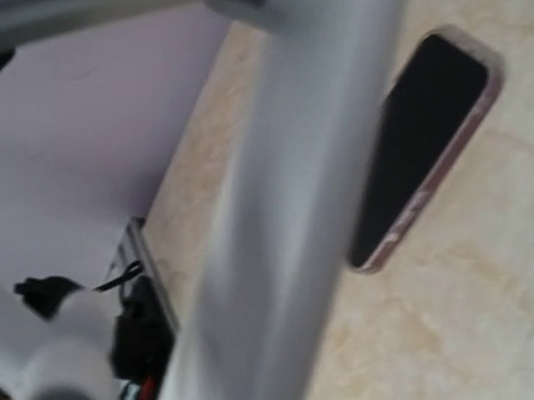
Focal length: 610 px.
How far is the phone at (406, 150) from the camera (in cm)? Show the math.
Physical size ≈ 13.7 cm
Endpoints: (356, 231), (476, 41)
Apparent size = √((476 − 356)² + (231 − 41)²) = 225 px
Distance from the camera = focal length × physical size ÷ apparent size = 610 × 13.7 ÷ 225 = 37.1 cm
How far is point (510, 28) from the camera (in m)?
0.327
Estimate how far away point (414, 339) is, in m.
0.325
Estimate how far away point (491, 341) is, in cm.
28.1
